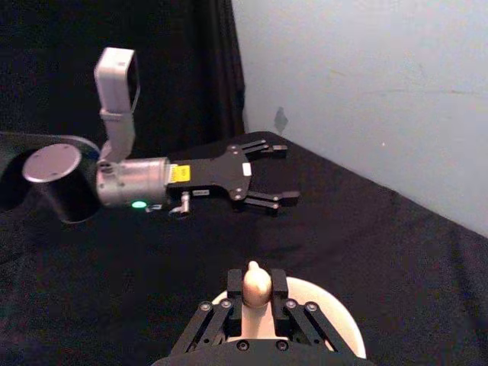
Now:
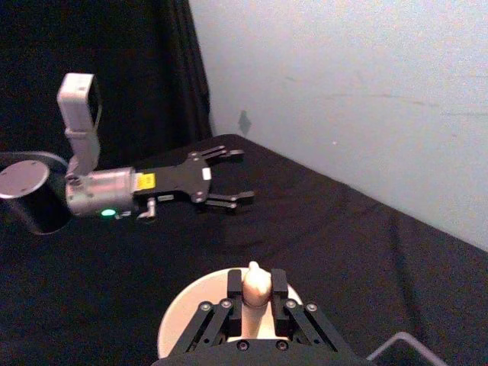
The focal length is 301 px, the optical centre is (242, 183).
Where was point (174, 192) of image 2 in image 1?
[210, 187]
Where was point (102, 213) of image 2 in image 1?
[133, 204]
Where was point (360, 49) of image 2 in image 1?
[424, 37]
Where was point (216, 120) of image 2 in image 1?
[250, 116]
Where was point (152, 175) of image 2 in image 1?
[187, 167]
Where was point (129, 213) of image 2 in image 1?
[160, 206]
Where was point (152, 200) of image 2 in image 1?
[186, 195]
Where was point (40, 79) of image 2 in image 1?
[79, 70]
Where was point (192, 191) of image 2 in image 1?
[230, 187]
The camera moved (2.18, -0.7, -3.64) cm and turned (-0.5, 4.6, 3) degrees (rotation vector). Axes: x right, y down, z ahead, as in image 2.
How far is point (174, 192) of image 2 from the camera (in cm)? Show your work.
Match in image 1: (210, 187)
Lens distortion: small
Without the rotation = (210, 187) rotated by (0.5, -4.6, -3) degrees = (186, 187)
Parallax in x = 186 − 174 = 12 px
Pixels from centre = 186 − 242 = -56 px
Depth = (focal length × move right − pixels from centre × move ahead) / parallax = (301 × 2.18 − (-56) × (-3.64)) / 12 = (656.18 − 203.84) / 12 = 452.34 / 12 = 37.7 cm
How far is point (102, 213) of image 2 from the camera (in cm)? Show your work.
Match in image 1: (133, 204)
Lens distortion: small
Without the rotation = (133, 204) rotated by (0.5, -4.6, -3) degrees = (106, 209)
Parallax in x = 106 − 102 = 4 px, too small to triangulate
Depth by eye ≈ 37.0 cm
